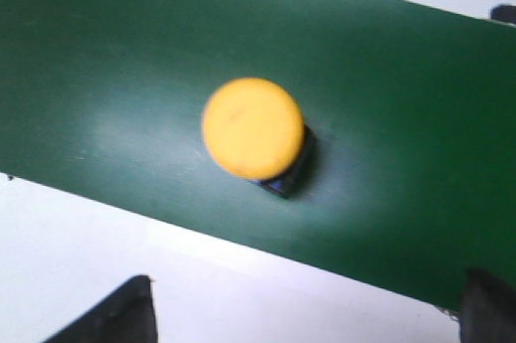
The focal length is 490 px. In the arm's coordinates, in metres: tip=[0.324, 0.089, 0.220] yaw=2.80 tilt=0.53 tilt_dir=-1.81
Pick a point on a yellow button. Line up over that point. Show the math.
Yellow button: at (251, 120)
Going straight down, the gripper lands at: (335, 277)
Offset right in the image ≈ -0.024 m
Offset up in the image ≈ 0.058 m
Image right, in the arm's axes = (cos(yaw), sin(yaw)) = (cos(2.80), sin(2.80)) = (-0.942, 0.335)
Image up, in the arm's axes = (-sin(yaw), cos(yaw)) = (-0.335, -0.942)
Move = offset right · image right + offset up · image up = -0.024 · (-0.942, 0.335) + 0.058 · (-0.335, -0.942) = (0.003, -0.063) m
New position = tip + move = (0.324, 0.089) + (0.003, -0.063) = (0.327, 0.026) m
Length of the move = √(0.003² + (-0.063)²) = 0.063 m
Lined up before the move (within 0.02 m)? 0.063 ≥ 0.02, so no
